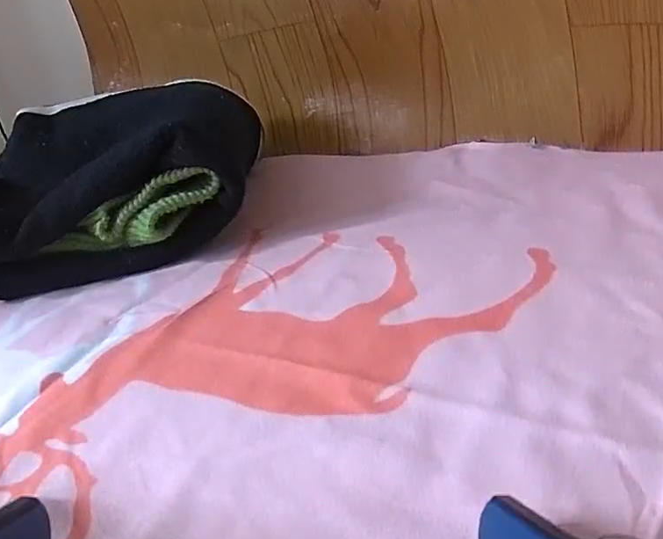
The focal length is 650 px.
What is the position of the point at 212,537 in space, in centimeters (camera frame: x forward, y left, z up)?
(17.3, 3.4, -7.6)

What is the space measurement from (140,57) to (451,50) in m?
0.26

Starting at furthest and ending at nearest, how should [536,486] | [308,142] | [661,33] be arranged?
[308,142], [661,33], [536,486]

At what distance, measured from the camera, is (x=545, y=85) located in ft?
1.23

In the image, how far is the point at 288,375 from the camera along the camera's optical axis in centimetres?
23.5

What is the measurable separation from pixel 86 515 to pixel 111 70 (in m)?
0.42

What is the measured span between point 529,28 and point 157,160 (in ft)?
0.76

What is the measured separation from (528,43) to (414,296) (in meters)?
0.20

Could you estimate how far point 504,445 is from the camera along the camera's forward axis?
0.18m

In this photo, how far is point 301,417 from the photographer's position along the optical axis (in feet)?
0.70

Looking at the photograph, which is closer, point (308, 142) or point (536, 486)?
point (536, 486)

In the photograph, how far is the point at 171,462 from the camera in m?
0.21

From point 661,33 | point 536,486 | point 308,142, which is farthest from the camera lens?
point 308,142

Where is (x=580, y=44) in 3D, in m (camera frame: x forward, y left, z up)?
(0.354, -0.148, 0.138)

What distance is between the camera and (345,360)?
0.776 ft

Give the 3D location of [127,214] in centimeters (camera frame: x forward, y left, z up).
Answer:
(32.1, 10.3, 3.0)

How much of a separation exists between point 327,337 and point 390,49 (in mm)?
241

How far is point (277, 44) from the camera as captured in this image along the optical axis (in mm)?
450

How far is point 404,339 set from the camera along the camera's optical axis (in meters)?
0.24

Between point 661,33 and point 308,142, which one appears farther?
point 308,142

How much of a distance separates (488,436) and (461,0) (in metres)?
0.29

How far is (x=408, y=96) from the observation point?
42.3 cm
